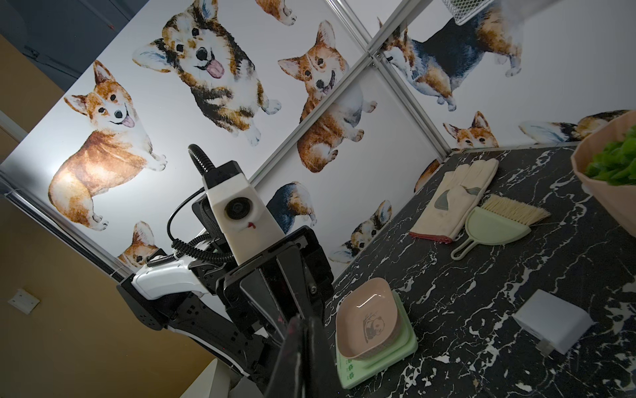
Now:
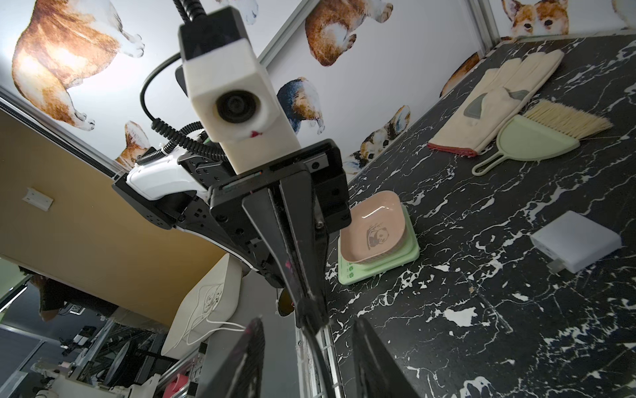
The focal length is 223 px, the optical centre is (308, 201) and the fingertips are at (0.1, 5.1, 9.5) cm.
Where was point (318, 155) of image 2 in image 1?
[299, 237]
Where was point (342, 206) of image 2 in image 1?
[326, 276]
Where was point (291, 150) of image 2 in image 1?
[278, 239]
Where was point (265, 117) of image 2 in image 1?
[256, 212]
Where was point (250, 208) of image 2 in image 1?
[247, 287]
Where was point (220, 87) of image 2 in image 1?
[227, 197]
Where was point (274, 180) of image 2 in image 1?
[272, 257]
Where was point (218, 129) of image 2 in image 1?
[226, 225]
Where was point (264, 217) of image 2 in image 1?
[258, 289]
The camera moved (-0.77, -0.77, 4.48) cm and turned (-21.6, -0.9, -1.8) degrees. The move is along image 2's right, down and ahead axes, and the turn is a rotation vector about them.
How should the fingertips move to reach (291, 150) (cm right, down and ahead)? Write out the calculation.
Match in image 1: (278, 239)
Lens distortion: small
With the camera's turn undone = (278, 239) rotated by (21.6, 0.9, 1.8) degrees = (282, 153)
Disparity in x = 282 - 291 = -9 px, too small to triangulate
Depth by eye: about 14.9 cm
Right of the camera: about -1.1 cm
Down from the camera: about -3.2 cm
Offset = (right, down, depth) - fingertips = (-1.1, -3.2, 14.9) - (0.1, 5.1, 9.5) = (-1.2, -8.3, 5.4) cm
Between the fingers? no
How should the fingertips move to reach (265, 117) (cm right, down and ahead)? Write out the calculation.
Match in image 1: (256, 212)
Lens distortion: small, but non-square pixels can throw off triangulation
Depth by eye: about 10.4 cm
Right of the camera: about -2.0 cm
Down from the camera: about -3.7 cm
Offset = (right, down, depth) - fingertips = (-2.0, -3.7, 10.4) - (0.1, 5.1, 9.5) = (-2.1, -8.8, 0.9) cm
Between the fingers? no
